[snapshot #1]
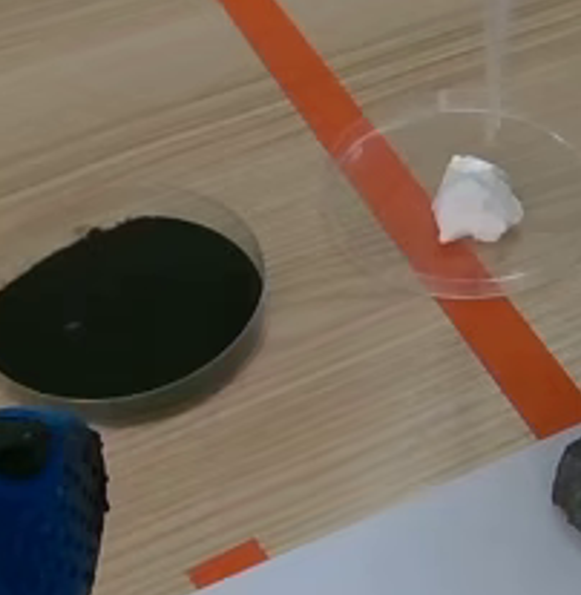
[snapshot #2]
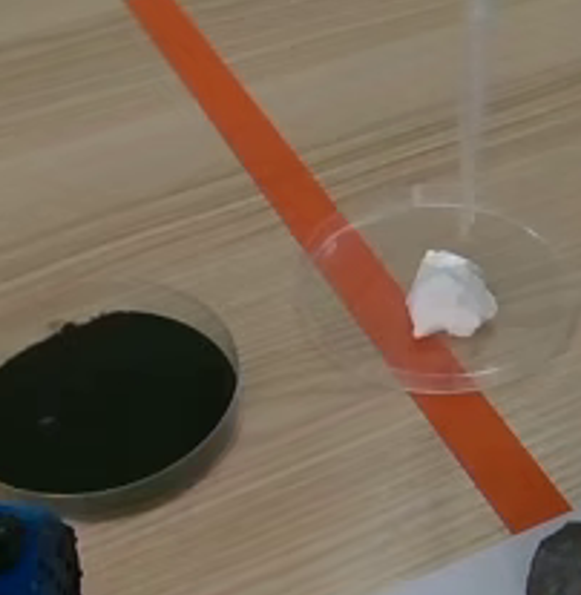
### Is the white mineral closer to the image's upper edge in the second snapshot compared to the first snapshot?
no

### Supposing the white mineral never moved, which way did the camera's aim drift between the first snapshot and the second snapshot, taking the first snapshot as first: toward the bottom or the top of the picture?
the top

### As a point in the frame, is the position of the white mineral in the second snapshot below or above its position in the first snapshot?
below

